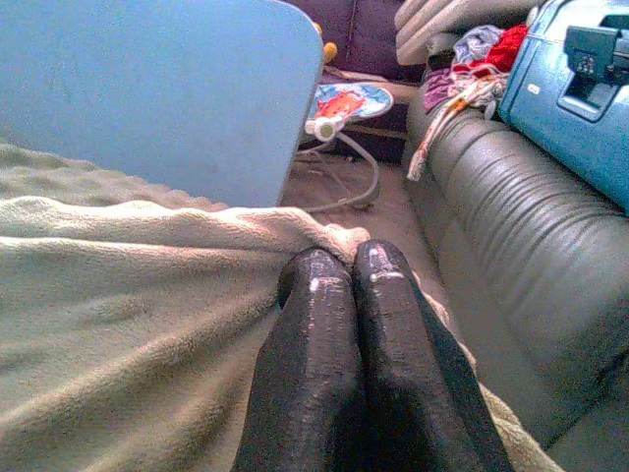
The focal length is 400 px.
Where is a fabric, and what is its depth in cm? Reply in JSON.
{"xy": [479, 39], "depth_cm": 124.5}
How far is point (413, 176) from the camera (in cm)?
114.8
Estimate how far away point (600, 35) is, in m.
0.646
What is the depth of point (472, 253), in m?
0.799
